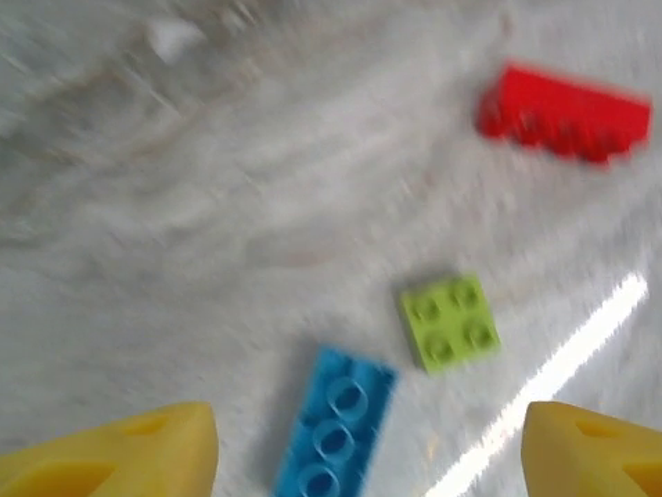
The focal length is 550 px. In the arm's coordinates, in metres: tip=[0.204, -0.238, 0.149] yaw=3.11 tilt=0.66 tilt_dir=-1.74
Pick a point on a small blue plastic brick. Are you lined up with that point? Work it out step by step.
Small blue plastic brick: at (321, 476)
Where the gripper would land if lowered vertically: (337, 382)
Error right in the picture ~ -0.006 m
Error up in the picture ~ -0.033 m
Picture right, in the arm's axes = (cos(yaw), sin(yaw)) = (cos(3.11), sin(3.11)) = (-1.000, 0.032)
Picture up, in the arm's axes = (-sin(yaw), cos(yaw)) = (-0.032, -1.000)
Move = error right * picture right + error up * picture up = -0.006 * (-1.000, 0.032) + (-0.033) * (-0.032, -1.000) = (0.007, 0.033) m
Goal = tip + move = (0.204, -0.238) + (0.007, 0.033) = (0.211, -0.205) m
Length of the move = sqrt(0.007**2 + 0.033**2) = 0.034 m
Lined up (within 0.02 m)? 0.034 >= 0.02, so no
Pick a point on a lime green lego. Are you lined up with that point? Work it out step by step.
Lime green lego: at (448, 316)
Where the gripper would land if lowered vertically: (337, 382)
Error right in the picture ~ 0.042 m
Error up in the picture ~ 0.024 m
Picture right, in the arm's axes = (cos(yaw), sin(yaw)) = (cos(3.11), sin(3.11)) = (-1.000, 0.032)
Picture up, in the arm's axes = (-sin(yaw), cos(yaw)) = (-0.032, -1.000)
Move = error right * picture right + error up * picture up = 0.042 * (-1.000, 0.032) + 0.024 * (-0.032, -1.000) = (-0.043, -0.023) m
Goal = tip + move = (0.204, -0.238) + (-0.043, -0.023) = (0.161, -0.261) m
Length of the move = sqrt((-0.043)**2 + (-0.023)**2) = 0.049 m
Lined up (within 0.02 m)? 0.049 >= 0.02, so no
